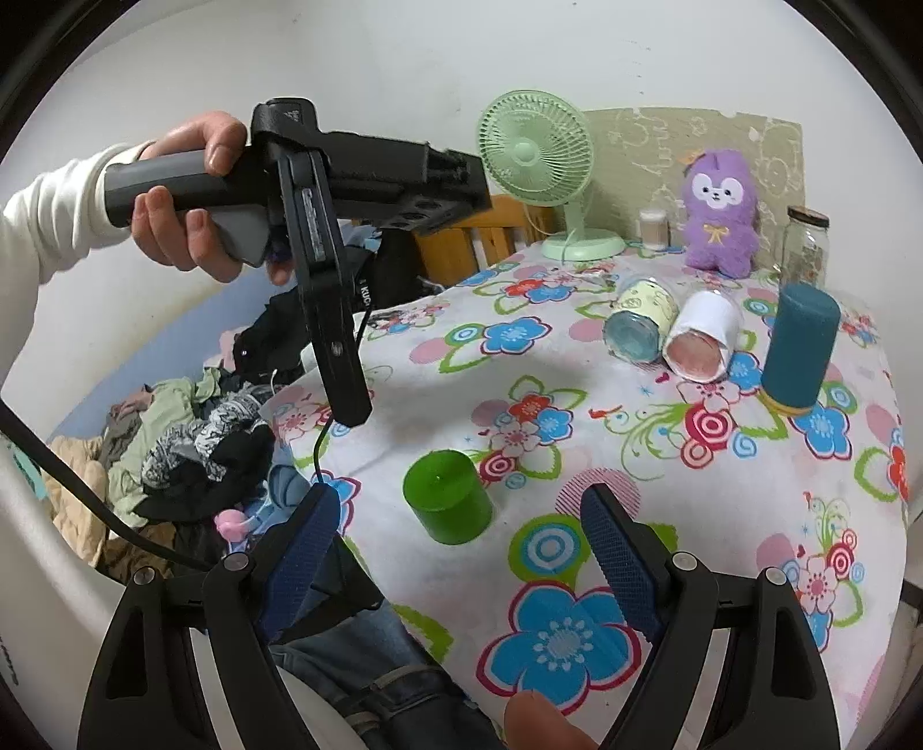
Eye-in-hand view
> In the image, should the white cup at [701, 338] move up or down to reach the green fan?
up
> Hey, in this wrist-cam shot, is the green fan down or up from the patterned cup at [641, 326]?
up
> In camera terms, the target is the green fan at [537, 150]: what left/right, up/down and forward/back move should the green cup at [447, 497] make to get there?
5.1 inches to the right, 17.6 inches up, 9.7 inches forward
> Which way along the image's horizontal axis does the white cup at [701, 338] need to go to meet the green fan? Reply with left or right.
left
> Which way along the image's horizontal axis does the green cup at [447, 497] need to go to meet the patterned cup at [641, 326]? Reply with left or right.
right
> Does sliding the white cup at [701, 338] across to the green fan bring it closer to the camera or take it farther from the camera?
farther
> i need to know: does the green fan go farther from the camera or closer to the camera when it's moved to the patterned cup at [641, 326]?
closer
